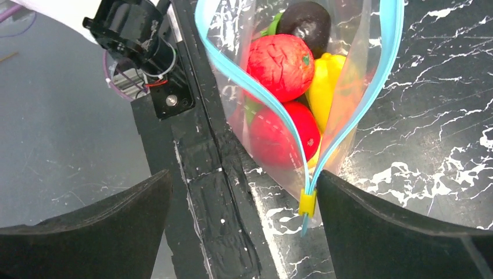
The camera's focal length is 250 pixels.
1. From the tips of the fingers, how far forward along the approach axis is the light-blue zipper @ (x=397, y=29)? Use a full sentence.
Along where the gripper points, the separation between its tips and the light-blue zipper @ (x=397, y=29) is 4.2 centimetres.
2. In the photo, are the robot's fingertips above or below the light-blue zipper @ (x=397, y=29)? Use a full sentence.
In the photo, the robot's fingertips are below the light-blue zipper @ (x=397, y=29).
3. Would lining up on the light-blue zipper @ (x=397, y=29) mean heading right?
yes
